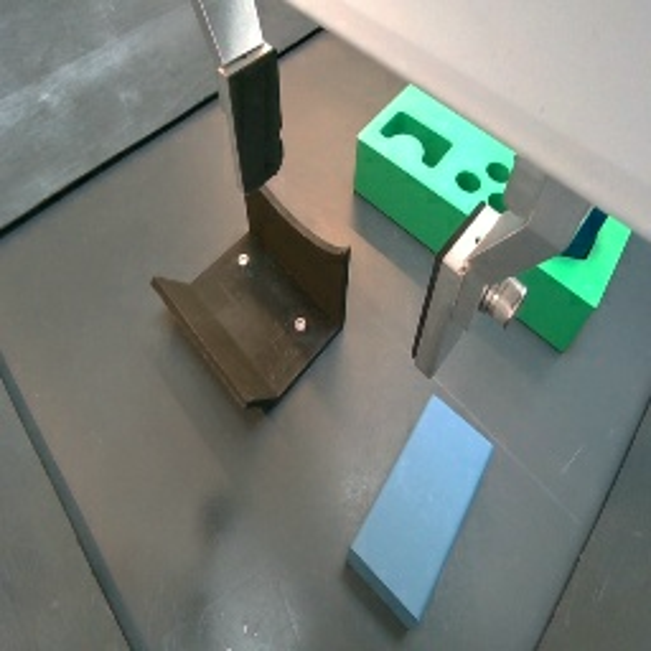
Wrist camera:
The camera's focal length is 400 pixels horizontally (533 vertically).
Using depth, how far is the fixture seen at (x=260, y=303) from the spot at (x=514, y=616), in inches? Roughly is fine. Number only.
10
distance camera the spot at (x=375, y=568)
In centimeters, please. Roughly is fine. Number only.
23
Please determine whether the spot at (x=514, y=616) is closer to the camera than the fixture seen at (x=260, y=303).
yes
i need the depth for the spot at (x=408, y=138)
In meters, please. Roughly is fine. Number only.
0.38
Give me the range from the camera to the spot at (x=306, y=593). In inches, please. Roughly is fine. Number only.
10
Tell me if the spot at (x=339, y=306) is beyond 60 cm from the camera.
no
